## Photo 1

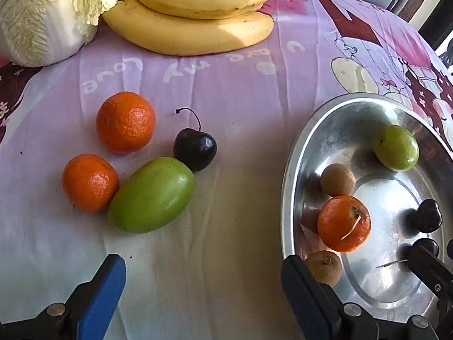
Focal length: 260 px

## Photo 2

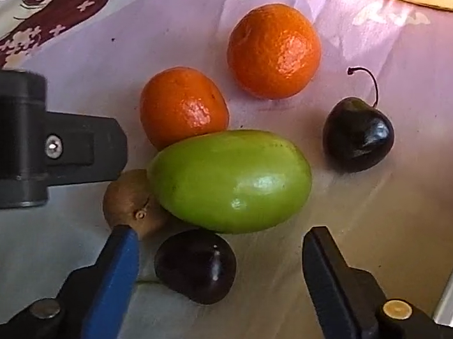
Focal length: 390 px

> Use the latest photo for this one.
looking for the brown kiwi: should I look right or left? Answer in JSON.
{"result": "left"}
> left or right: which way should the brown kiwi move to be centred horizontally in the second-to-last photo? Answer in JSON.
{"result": "left"}
